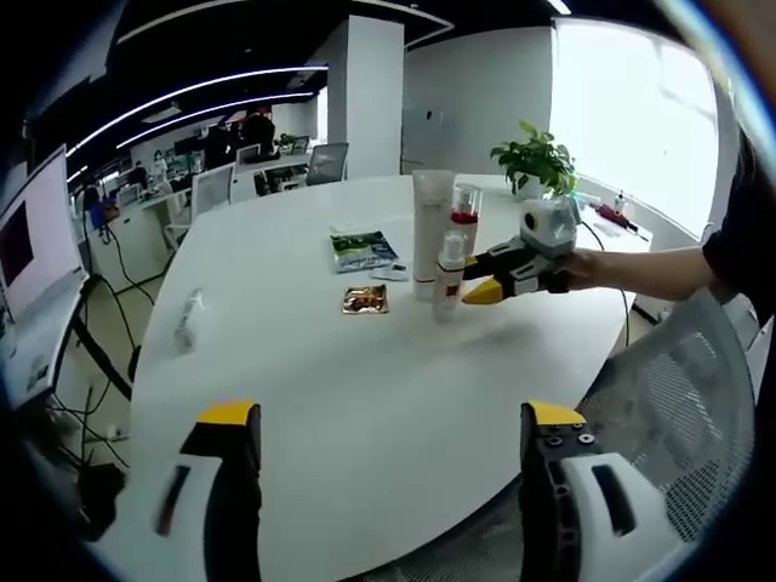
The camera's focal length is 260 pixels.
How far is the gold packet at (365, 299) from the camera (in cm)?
37.8
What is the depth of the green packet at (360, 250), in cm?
51.5
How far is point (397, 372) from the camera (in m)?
0.27
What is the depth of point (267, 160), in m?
2.56
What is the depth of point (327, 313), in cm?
35.2
